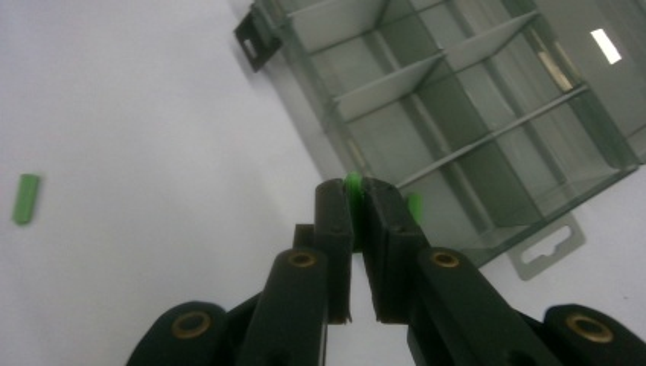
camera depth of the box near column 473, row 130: 6.6 in
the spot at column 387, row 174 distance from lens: 7.5 in
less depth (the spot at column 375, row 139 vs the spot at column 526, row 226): The spot at column 526, row 226
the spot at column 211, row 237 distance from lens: 6.8 in
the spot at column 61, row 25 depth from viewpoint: 7.3 in
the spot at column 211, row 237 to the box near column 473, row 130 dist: 5.8 in
